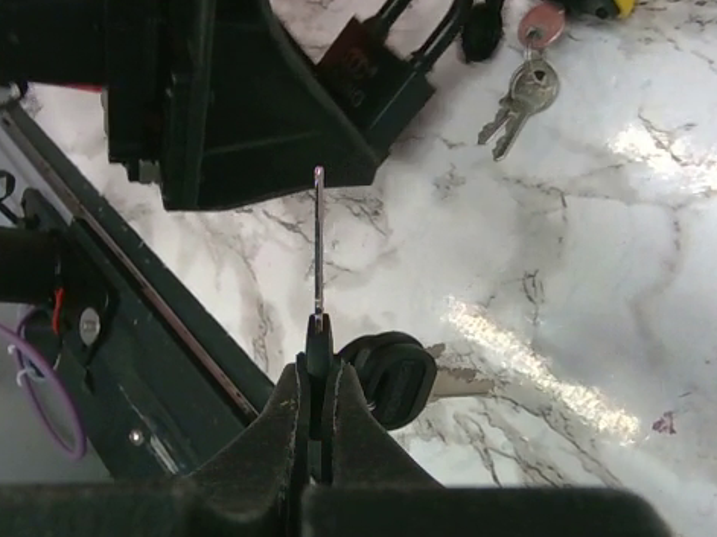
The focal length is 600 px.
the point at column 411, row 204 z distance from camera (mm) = 281
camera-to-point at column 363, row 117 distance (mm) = 226
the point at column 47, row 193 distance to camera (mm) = 543
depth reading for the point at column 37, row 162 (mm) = 564
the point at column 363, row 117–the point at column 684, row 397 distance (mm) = 150
